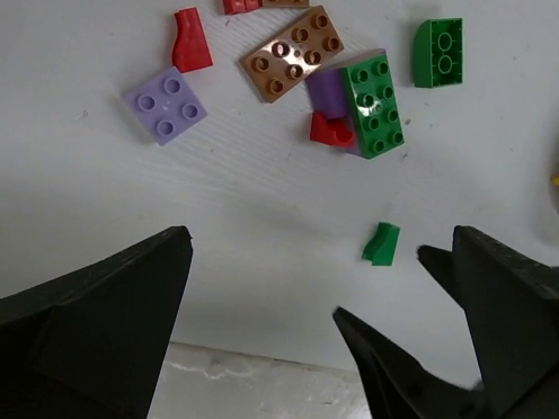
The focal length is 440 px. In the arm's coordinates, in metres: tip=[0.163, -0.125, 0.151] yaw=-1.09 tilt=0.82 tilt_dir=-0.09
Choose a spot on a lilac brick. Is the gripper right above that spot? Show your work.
Lilac brick: pixel (166, 105)
Spot straight below the gripper: (207, 168)
Error right in the picture ≈ -0.024 m
Error up in the picture ≈ 0.040 m
Picture right, in the arm's axes = (cos(yaw), sin(yaw)) = (cos(-1.09), sin(-1.09)) = (0.462, -0.887)
Picture up, in the arm's axes = (-sin(yaw), cos(yaw)) = (0.887, 0.462)
Move = error right × picture right + error up × picture up = -0.024 × (0.462, -0.887) + 0.040 × (0.887, 0.462) = (0.024, 0.040) m
Goal = tip + move = (0.163, -0.125) + (0.024, 0.040) = (0.187, -0.085) m
Length of the move = √(0.024² + 0.040²) = 0.047 m
Lined up (within 0.02 m)? 0.047 ≥ 0.02, so no
